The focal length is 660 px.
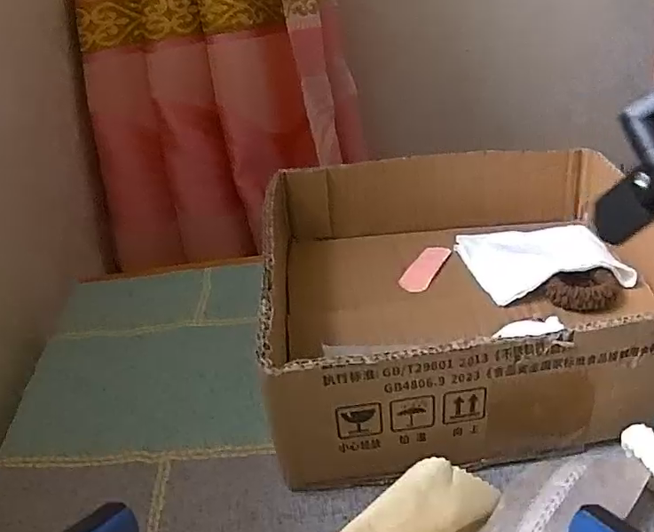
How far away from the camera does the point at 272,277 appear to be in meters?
0.348

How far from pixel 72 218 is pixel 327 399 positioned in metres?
0.457

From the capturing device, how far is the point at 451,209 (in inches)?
19.93

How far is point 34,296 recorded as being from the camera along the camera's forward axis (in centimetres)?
50.0

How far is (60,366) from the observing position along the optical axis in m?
0.418

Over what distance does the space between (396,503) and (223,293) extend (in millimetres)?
260

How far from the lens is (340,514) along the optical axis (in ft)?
0.959

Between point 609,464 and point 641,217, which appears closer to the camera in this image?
point 641,217

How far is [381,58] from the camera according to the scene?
3.646ft

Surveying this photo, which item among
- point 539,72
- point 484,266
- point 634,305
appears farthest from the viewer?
point 539,72

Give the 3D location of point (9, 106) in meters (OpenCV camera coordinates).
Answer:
(-0.262, -0.139, 0.494)

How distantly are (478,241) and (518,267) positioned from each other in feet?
0.165

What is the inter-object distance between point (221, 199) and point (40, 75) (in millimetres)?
260

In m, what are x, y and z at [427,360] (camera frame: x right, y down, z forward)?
(0.042, 0.039, 0.272)

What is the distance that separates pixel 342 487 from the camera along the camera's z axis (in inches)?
12.06

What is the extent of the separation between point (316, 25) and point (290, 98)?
0.102 m

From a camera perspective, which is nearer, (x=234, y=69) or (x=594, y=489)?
(x=594, y=489)

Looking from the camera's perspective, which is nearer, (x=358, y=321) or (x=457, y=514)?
(x=457, y=514)

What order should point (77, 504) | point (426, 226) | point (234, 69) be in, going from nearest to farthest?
point (77, 504) < point (426, 226) < point (234, 69)

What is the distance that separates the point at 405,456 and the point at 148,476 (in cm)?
13.4

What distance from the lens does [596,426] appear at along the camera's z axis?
0.992 feet

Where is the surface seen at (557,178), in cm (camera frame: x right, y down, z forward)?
(18.2, -7.3, 50.3)

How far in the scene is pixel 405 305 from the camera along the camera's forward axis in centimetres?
41.7
